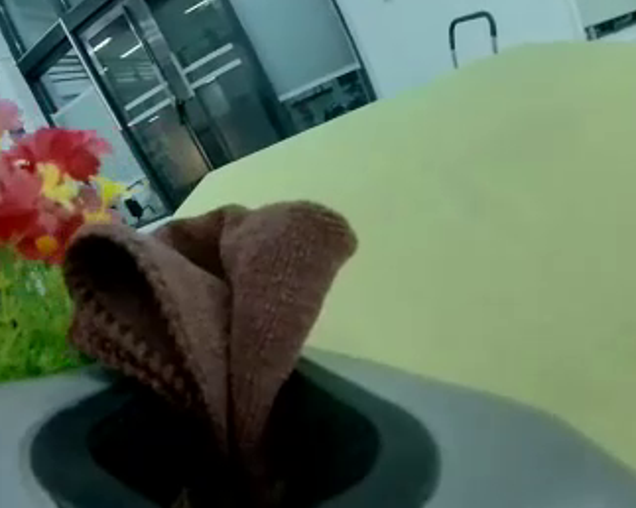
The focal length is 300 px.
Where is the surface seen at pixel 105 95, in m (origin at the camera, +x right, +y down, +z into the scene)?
(-2.288, -1.705, 2.395)

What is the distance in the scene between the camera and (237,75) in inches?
97.53

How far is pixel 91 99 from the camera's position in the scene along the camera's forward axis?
2491mm

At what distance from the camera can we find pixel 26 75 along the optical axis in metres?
2.04

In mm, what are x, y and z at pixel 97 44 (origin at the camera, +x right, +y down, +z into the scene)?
(-2281, -2214, 2084)

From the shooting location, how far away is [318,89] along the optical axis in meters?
2.72

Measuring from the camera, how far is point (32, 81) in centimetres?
214.1

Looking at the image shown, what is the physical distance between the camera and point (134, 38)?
2.12 metres

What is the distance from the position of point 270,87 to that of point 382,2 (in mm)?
1294

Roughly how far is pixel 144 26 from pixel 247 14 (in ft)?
3.52

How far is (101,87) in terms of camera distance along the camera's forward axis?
2.33 meters

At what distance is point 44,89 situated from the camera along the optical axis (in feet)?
7.58

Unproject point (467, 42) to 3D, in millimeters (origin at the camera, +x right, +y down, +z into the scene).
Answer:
(1413, -1739, 2167)

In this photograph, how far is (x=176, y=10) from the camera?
203.5cm
